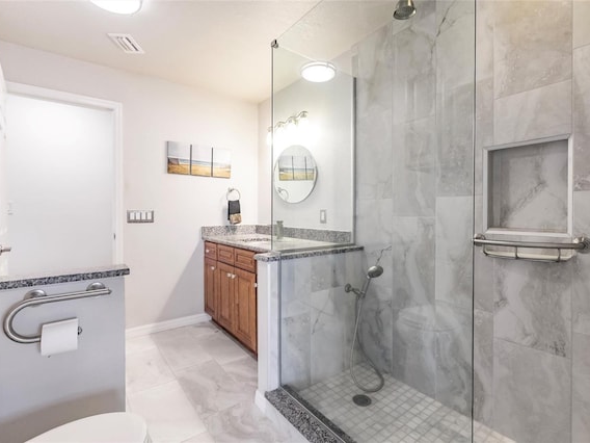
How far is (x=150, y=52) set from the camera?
2538 millimetres

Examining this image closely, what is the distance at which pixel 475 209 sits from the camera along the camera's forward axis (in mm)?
1575

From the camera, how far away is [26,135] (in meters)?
3.31

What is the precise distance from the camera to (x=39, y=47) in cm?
250

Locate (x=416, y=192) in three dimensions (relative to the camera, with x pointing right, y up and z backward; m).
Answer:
(0.73, 0.17, -1.83)

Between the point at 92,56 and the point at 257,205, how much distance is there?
198 cm

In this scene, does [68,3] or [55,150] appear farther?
[55,150]

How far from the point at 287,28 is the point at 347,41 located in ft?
1.41

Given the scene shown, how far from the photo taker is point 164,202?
312 centimetres

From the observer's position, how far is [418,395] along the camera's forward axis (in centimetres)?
173

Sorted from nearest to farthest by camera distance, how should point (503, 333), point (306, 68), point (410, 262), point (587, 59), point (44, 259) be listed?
point (587, 59), point (503, 333), point (410, 262), point (306, 68), point (44, 259)

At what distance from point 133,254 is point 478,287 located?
283 centimetres

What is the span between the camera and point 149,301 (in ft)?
10.0

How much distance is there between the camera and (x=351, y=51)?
219 centimetres

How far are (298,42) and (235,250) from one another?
66.0 inches

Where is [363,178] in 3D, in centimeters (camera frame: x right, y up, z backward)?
(48, 30, -213)

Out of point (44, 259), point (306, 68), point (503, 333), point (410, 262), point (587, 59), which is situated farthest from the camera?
point (44, 259)

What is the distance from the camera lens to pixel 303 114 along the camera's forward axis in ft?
7.98

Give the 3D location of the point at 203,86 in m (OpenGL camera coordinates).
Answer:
(-0.94, 1.38, -3.21)

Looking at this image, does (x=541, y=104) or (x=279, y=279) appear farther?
(x=279, y=279)

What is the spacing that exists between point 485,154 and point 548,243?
521mm

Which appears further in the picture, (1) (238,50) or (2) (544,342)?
(1) (238,50)

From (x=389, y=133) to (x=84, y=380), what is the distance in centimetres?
210
